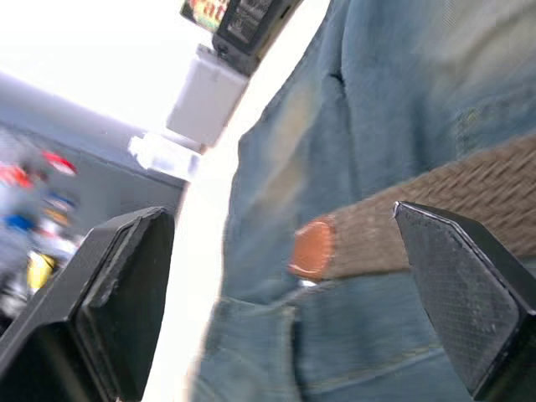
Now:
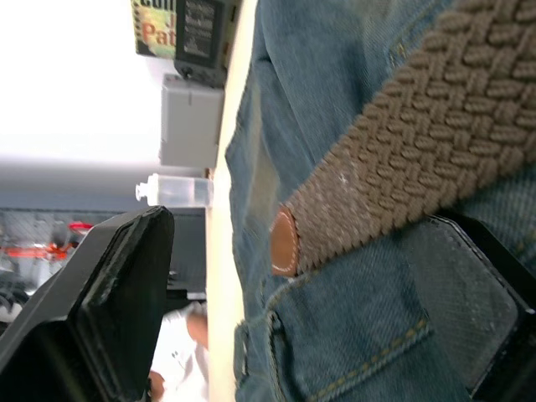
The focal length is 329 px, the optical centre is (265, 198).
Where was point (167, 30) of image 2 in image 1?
[218, 4]
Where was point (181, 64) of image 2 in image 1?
[219, 40]
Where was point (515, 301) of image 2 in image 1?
on the gripper
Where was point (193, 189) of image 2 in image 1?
[183, 160]
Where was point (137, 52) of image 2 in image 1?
[181, 12]
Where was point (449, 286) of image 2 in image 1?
on the gripper
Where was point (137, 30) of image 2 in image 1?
out of view
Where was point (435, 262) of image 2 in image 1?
on the gripper
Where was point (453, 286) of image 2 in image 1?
on the gripper
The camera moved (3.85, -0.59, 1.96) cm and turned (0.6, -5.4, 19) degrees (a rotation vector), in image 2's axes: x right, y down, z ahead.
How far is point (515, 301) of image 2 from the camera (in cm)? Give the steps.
Same point in image 1: it moves with the camera, so can't triangulate
Depth ≈ 5.6 cm
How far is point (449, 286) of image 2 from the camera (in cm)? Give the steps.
Same point in image 1: it moves with the camera, so can't triangulate
Depth ≈ 7.3 cm
